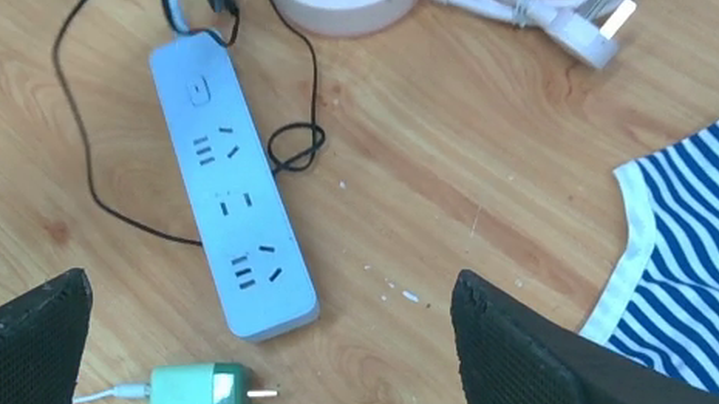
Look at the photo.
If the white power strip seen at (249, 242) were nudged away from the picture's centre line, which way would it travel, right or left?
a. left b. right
a.

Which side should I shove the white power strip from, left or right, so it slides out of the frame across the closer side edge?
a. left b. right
b.

